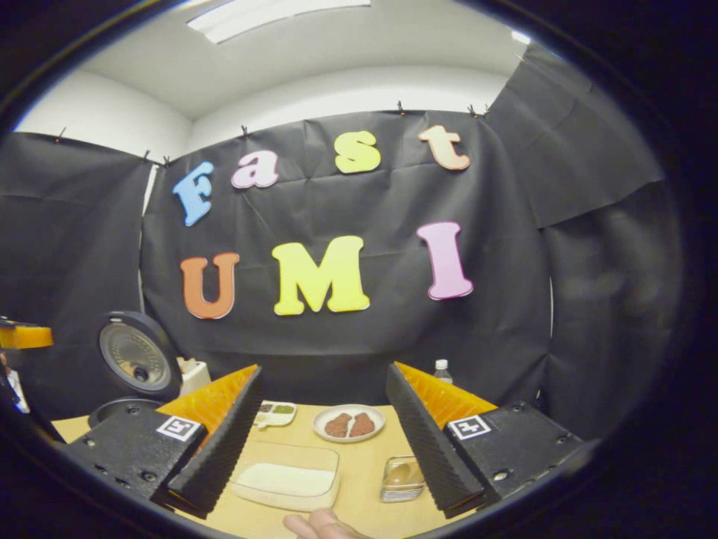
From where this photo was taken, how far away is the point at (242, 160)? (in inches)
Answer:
Around 37.5 inches.
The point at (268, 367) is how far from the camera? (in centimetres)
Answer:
Around 78.8 centimetres.
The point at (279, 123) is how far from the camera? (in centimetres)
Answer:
Around 100.5 centimetres.
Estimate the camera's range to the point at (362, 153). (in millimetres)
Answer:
Around 929 millimetres.
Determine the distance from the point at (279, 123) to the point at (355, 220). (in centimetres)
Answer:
Around 78.0 centimetres.
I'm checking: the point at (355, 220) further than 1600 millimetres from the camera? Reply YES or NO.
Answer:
NO.
